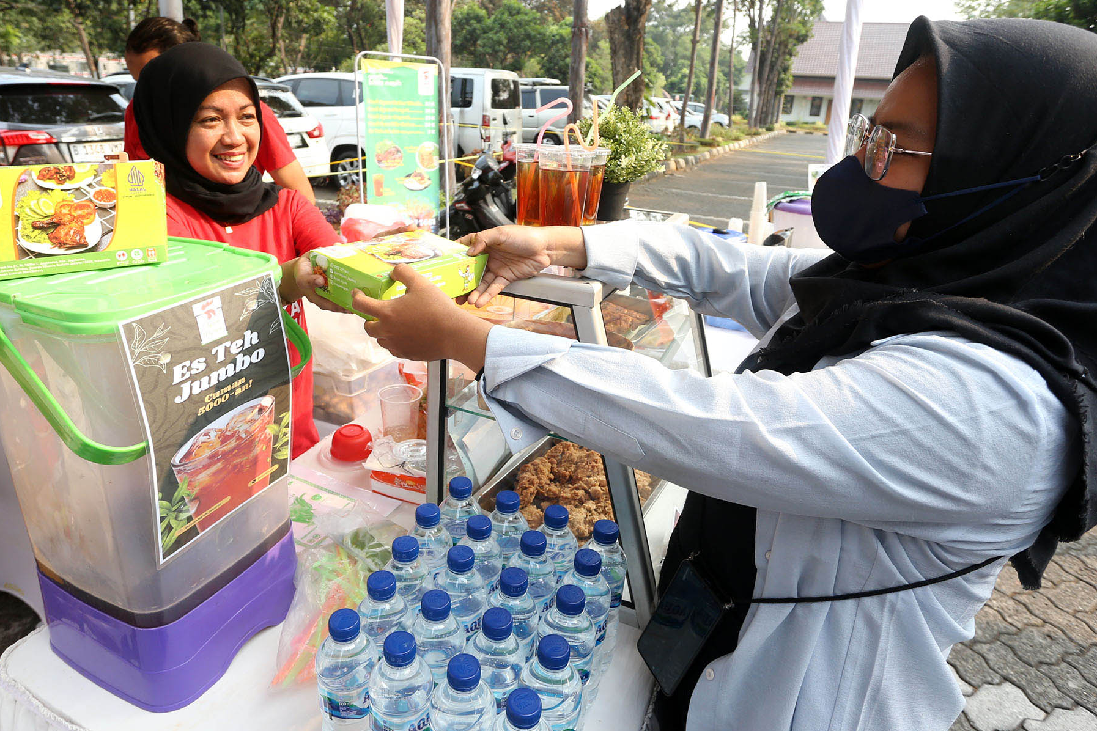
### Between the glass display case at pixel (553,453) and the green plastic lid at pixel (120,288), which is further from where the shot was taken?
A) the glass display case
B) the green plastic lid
A) the glass display case

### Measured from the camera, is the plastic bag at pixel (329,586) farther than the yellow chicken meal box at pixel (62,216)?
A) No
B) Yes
B) Yes

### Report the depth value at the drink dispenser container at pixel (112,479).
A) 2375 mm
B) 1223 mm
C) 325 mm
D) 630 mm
D) 630 mm

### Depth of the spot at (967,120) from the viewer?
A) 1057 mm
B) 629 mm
B) 629 mm

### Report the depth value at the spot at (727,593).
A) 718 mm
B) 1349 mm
A) 718 mm

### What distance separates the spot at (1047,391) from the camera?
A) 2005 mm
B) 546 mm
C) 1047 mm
B) 546 mm

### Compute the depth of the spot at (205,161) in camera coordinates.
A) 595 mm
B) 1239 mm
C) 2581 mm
B) 1239 mm

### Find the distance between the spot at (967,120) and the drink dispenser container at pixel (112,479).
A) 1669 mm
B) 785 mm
B) 785 mm

